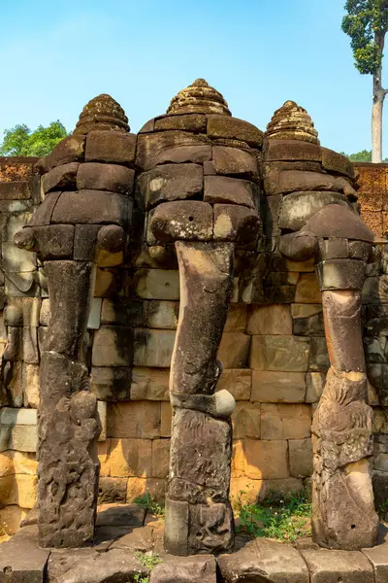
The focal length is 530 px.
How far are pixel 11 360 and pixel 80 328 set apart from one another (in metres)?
1.90

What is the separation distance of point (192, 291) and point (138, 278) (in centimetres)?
133

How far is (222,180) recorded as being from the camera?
507cm

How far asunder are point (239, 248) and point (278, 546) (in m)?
2.87

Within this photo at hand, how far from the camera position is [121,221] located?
5.17m

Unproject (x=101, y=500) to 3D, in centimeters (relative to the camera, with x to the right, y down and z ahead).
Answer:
(-105, 236, 595)

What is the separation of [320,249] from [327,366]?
1.63 m

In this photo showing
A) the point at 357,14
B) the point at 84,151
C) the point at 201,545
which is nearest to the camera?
the point at 201,545

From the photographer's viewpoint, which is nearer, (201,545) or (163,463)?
(201,545)

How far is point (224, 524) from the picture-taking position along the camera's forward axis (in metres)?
4.57

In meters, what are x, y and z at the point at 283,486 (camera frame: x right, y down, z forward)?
(1.05, 2.27, 6.15)

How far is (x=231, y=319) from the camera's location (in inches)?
245

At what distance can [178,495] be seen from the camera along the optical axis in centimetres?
457

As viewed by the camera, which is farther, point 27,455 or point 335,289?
point 27,455

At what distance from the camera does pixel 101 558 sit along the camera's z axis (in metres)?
4.54

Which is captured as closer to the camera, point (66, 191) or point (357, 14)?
point (66, 191)

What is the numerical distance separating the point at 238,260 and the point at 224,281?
938 millimetres

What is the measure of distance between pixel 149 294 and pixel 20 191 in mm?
2069

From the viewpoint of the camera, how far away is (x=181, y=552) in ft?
14.8

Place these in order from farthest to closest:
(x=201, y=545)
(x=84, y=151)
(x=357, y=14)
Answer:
(x=357, y=14), (x=84, y=151), (x=201, y=545)

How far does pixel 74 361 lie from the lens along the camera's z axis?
4.86 metres

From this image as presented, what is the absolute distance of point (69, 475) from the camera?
471 cm

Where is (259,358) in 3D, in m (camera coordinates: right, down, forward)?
(0.78, 0.79, 6.25)
